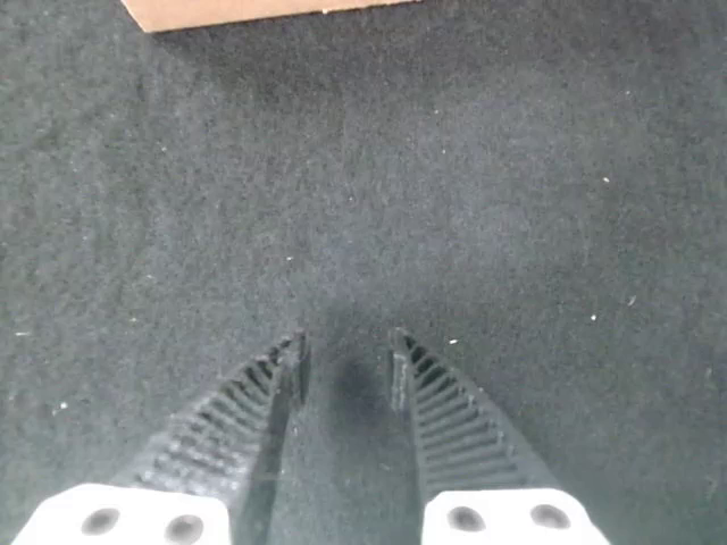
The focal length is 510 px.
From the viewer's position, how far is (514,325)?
5.50 inches

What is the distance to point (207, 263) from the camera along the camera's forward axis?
0.140 metres

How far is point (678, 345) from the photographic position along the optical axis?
0.140 metres

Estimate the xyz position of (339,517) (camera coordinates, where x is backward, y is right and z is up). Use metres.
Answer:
(-0.135, -0.005, -0.065)

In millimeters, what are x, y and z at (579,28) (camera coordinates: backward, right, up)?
(-150, 64, 69)

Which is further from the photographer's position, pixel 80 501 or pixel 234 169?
pixel 234 169

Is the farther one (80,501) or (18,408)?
(18,408)

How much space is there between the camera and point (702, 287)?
141 mm

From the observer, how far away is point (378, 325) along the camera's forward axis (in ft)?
0.457

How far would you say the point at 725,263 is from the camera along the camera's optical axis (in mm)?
142

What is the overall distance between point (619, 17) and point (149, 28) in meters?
0.135

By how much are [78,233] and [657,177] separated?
0.160 m

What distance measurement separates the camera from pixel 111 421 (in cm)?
13.6

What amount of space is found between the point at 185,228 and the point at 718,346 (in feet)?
0.485

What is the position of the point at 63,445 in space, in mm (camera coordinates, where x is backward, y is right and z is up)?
(-135, -77, -47)

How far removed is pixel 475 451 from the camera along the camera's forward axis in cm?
8.9

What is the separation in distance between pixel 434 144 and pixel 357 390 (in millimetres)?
71

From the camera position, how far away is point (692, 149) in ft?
0.479

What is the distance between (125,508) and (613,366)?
12.1cm

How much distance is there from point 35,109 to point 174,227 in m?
0.051
